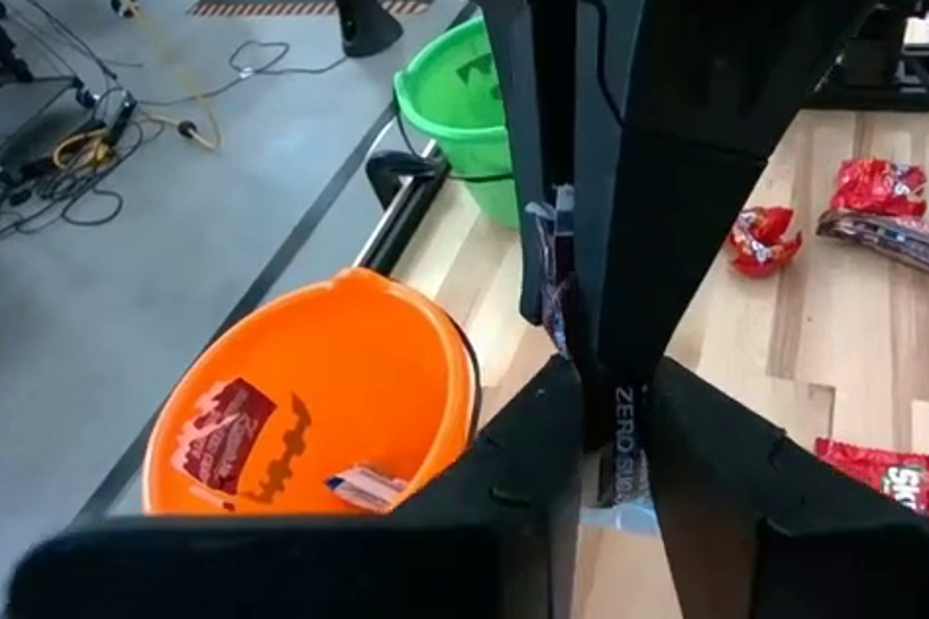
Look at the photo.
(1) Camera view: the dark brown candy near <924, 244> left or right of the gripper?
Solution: right
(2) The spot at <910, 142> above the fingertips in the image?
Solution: yes
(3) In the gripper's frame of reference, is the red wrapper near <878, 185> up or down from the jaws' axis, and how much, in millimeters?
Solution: 45 millimeters down
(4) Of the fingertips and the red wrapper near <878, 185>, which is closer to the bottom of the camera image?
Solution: the fingertips
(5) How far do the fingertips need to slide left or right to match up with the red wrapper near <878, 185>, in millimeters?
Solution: 228 millimeters to the right
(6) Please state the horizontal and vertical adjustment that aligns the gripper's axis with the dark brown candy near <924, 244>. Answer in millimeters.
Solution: 243 millimeters to the right, 76 millimeters down
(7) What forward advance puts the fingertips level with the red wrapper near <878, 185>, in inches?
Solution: 14.4 inches
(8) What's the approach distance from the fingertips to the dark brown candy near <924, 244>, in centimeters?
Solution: 32.1 centimeters
